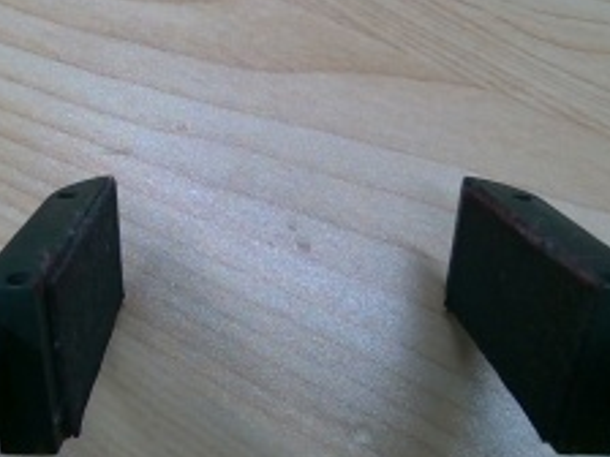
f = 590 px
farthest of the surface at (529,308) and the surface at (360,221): surface at (360,221)
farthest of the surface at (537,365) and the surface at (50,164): surface at (50,164)
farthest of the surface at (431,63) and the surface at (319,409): surface at (431,63)
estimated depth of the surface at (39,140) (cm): 12.0
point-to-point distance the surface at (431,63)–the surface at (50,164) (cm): 8.8
